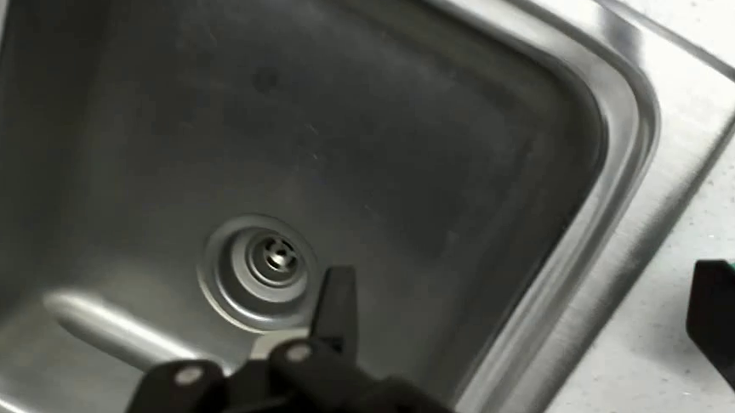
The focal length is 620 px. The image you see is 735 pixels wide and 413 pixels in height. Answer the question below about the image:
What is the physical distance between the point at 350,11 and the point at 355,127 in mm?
87

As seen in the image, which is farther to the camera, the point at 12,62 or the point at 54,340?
the point at 54,340

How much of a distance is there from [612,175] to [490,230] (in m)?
0.163

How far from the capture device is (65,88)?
18.49 inches

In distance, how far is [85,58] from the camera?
475mm

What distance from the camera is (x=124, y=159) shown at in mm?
550

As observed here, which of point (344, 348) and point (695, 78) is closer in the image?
point (344, 348)

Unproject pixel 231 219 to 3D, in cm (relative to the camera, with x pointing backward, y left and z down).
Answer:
(-54.9, 11.7, 1.2)

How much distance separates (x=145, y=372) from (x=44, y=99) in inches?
10.44

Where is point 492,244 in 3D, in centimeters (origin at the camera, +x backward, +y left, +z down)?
(-49.7, -10.1, 3.1)

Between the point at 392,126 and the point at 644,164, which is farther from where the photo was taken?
the point at 392,126

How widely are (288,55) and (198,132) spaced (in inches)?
4.07

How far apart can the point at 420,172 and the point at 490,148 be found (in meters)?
0.059

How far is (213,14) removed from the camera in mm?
494

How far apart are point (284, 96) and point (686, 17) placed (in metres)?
0.296

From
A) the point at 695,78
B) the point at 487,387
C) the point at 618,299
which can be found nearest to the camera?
the point at 695,78

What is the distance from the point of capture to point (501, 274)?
0.460 meters

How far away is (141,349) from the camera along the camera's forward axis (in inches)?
23.29

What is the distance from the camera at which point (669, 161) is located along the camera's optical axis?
0.331 m

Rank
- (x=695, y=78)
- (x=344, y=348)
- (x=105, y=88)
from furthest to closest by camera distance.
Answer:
(x=105, y=88) → (x=695, y=78) → (x=344, y=348)

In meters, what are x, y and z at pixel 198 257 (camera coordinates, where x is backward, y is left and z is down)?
(-0.568, 0.150, 0.046)

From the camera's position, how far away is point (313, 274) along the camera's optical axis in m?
0.550

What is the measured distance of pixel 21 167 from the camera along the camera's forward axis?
0.465 m
